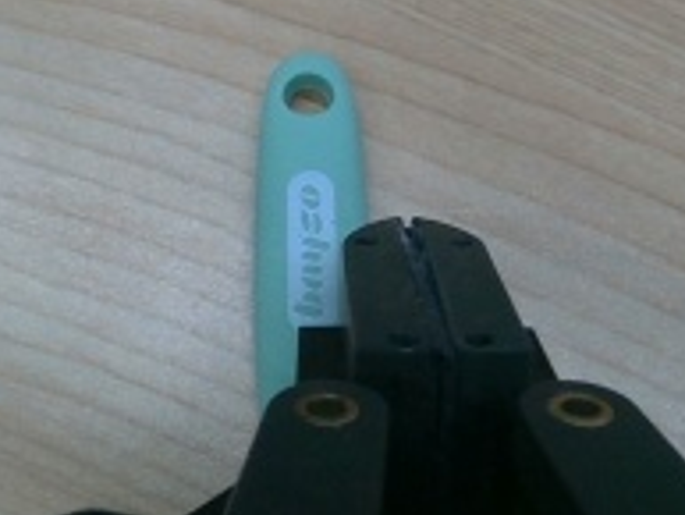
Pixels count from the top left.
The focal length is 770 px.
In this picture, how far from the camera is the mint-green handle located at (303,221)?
4.4 in
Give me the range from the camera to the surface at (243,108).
5.2 in
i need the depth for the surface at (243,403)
4.6 in
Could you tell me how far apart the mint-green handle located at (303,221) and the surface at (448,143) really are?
1.3 in
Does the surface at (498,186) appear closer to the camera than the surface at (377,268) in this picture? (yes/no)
no
